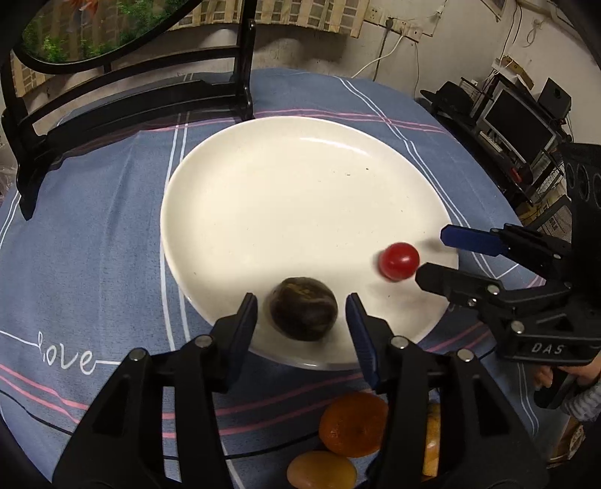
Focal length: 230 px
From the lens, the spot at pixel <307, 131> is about 24.4 cm away.
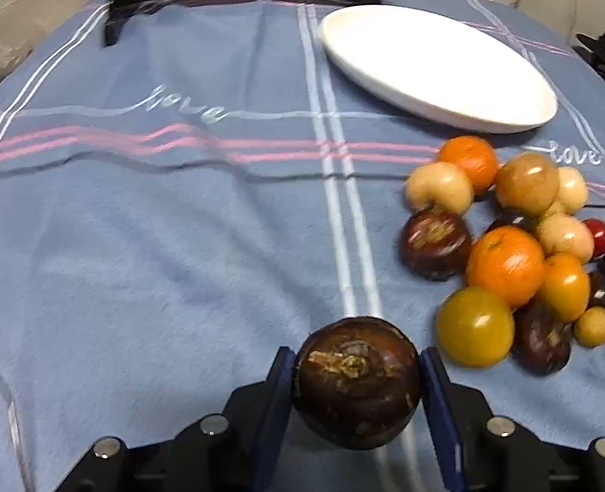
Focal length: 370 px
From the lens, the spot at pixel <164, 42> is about 34.3 cm away.
